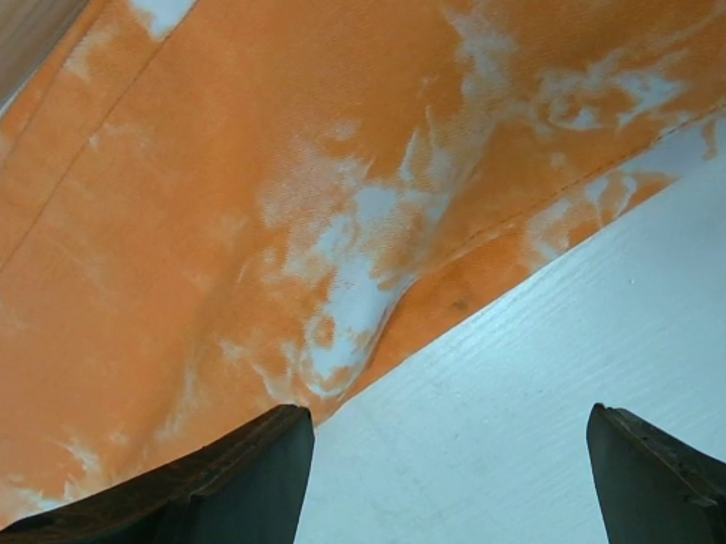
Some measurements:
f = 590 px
To line up with the orange cloth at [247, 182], the gripper must shift left.
The range from the camera to the orange cloth is 20.1 centimeters.
